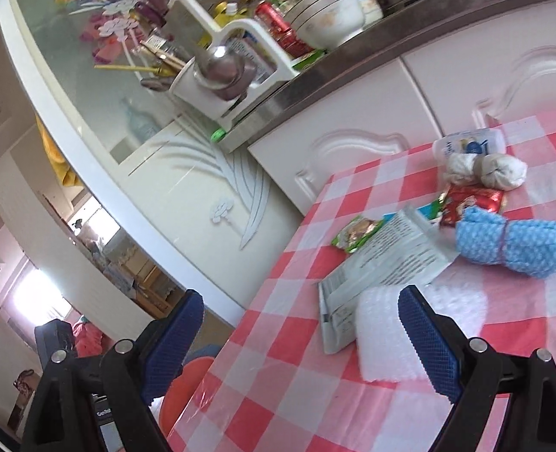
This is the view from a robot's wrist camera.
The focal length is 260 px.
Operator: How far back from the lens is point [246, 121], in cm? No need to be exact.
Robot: Roughly 51 cm.
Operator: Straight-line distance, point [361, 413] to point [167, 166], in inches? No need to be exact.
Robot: About 24 in, straight-line.
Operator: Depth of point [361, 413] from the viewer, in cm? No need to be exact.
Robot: Point [361, 413] sits about 16 cm away.
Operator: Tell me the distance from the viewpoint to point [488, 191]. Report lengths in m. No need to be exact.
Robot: It's 0.19 m away.
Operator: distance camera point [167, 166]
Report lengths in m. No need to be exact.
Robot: The depth is 0.58 m.
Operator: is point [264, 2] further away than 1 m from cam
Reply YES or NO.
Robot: NO
